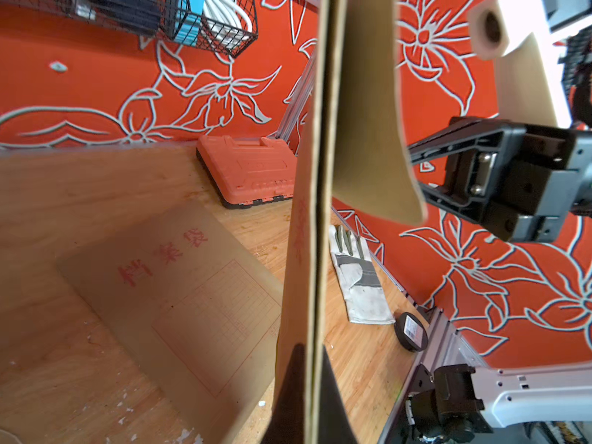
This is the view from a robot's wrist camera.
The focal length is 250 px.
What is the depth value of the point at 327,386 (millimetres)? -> 73
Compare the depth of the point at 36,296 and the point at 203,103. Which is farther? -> point at 203,103
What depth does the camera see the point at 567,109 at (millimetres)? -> 142
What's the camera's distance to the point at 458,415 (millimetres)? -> 380
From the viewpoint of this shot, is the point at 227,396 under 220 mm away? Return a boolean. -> false
